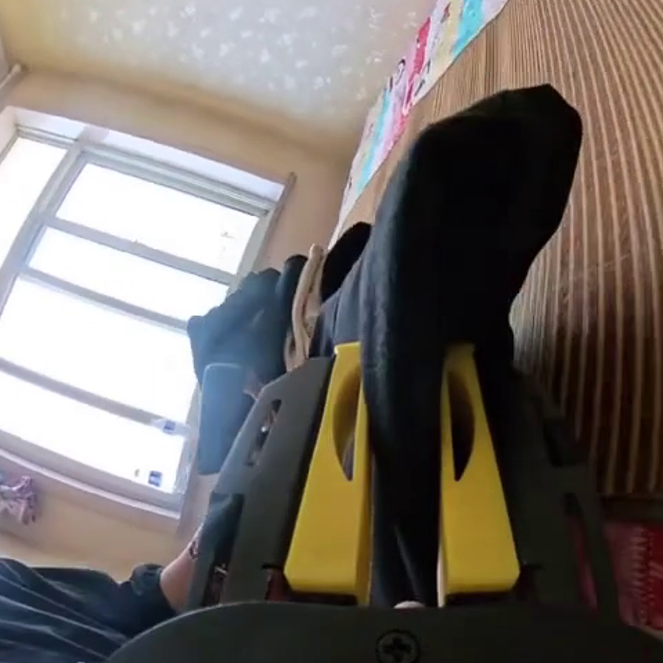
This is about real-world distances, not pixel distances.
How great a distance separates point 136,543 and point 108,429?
1.687 ft

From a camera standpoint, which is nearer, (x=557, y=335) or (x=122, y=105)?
(x=557, y=335)

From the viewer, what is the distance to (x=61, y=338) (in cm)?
166.6

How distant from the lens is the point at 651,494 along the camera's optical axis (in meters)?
0.12

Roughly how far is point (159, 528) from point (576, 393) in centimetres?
171.8

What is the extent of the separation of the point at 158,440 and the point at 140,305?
64.2 cm

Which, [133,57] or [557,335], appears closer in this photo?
[557,335]

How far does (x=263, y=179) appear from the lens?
1.90 m

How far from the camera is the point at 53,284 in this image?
1.70 metres

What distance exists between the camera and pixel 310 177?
1.94m

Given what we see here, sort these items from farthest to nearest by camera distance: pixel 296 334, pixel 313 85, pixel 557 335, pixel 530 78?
pixel 313 85 > pixel 296 334 > pixel 530 78 > pixel 557 335

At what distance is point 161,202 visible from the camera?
77.20 inches

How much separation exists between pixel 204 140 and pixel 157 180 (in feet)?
1.15

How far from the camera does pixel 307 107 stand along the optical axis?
172.7 centimetres

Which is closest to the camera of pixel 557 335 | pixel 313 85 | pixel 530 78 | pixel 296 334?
pixel 557 335

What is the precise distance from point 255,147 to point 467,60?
5.059 feet

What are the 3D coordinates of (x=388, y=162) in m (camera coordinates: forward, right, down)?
(0.933, 0.134, -0.432)

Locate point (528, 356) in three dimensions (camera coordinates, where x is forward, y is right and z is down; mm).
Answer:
(234, 130, 16)

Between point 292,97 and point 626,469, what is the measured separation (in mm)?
1985

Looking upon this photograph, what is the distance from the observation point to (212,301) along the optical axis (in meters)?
1.88

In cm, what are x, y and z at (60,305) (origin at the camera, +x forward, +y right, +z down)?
(170.2, -135.6, -14.3)

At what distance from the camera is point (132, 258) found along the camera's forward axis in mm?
1842
